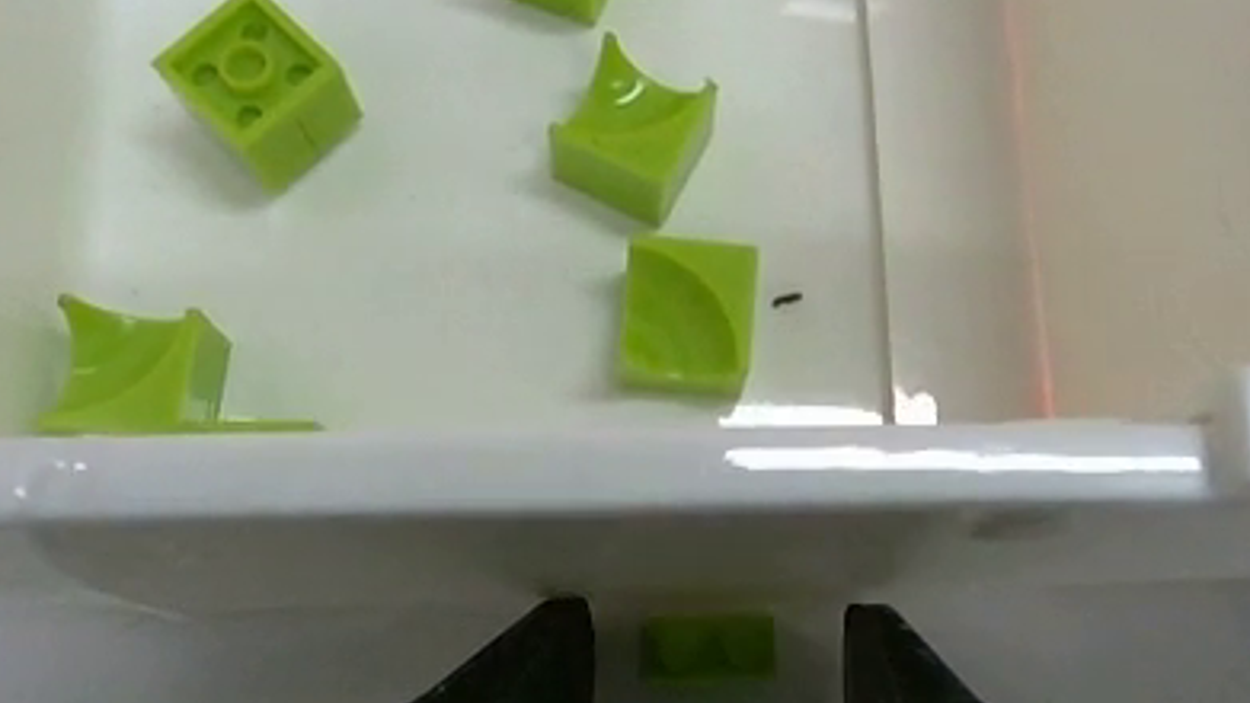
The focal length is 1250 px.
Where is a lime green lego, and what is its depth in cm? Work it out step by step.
Location: (250, 75)
Edge pixels: (217, 132), (312, 37)
Apparent span = sqrt((312 - 217)**2 + (132 - 37)**2) = 134 px
Actual span ~ 1.6 cm
Distance = focal length * actual span / apparent span = 1250 * 1.6 / 134 = 14.9 cm
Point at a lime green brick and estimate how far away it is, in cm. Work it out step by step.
Location: (628, 148)
Edge pixels: (598, 200), (656, 83)
Apparent span = sqrt((656 - 598)**2 + (200 - 83)**2) = 131 px
Actual span ~ 1.7 cm
Distance = focal length * actual span / apparent span = 1250 * 1.7 / 131 = 16.2 cm
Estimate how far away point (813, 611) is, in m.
0.158
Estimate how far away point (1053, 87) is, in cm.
15.7
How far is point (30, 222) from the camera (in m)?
0.147
